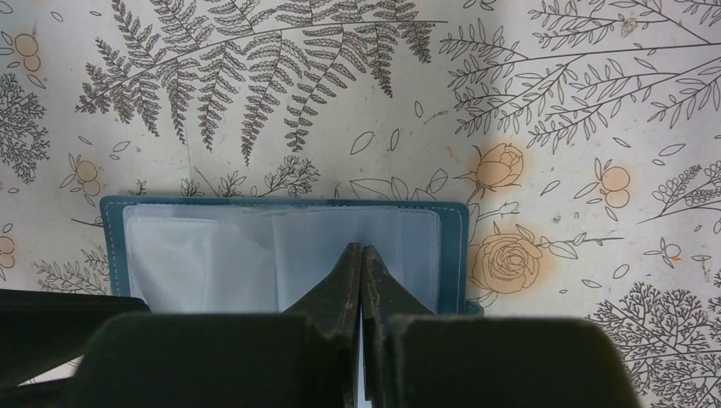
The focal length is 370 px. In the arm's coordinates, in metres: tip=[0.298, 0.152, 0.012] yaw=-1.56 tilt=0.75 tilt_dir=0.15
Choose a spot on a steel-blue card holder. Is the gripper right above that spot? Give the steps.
Steel-blue card holder: pixel (451, 212)
Spot straight below the gripper: (364, 248)
Gap right in the picture ≈ 0.036 m
Gap up in the picture ≈ 0.017 m
Picture right, in the arm's axes = (cos(yaw), sin(yaw)) = (cos(-1.56), sin(-1.56)) = (0.011, -1.000)
Picture up, in the arm's axes = (-sin(yaw), cos(yaw)) = (1.000, 0.011)
Move = gap right × picture right + gap up × picture up = 0.036 × (0.011, -1.000) + 0.017 × (1.000, 0.011) = (0.017, -0.036) m
Target = tip + move = (0.298, 0.152) + (0.017, -0.036) = (0.315, 0.116) m
Distance to move = √(0.017² + (-0.036)²) = 0.040 m
Lined up (within 0.02 m)? 0.040 ≥ 0.02, so no
